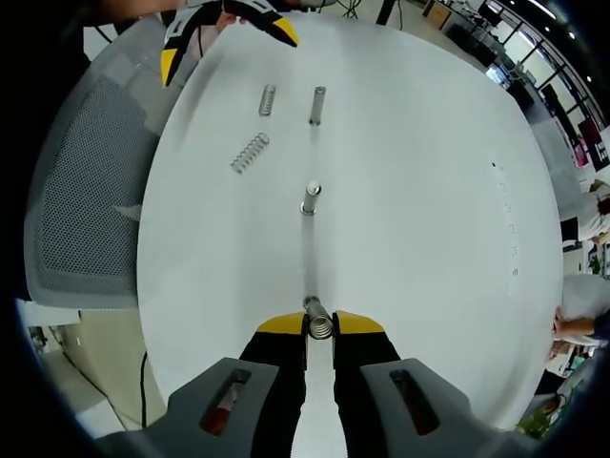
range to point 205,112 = 22.0 centimeters
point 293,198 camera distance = 20.7 centimeters
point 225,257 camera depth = 18.7 centimeters
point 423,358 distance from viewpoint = 18.4 centimeters
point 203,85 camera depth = 23.2 centimeters
